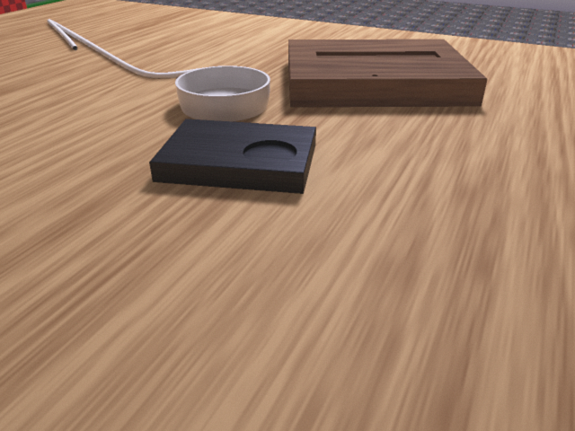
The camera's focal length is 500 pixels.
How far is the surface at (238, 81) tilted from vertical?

7°

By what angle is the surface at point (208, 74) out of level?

88°

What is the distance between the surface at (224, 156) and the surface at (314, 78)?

14 cm

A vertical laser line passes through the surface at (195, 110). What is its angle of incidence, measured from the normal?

81°

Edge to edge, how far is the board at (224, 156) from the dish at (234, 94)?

3 cm

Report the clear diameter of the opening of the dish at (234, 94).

8 cm

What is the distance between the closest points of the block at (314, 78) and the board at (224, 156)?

7 cm

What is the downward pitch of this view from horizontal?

33°

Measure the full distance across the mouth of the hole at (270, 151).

4 cm

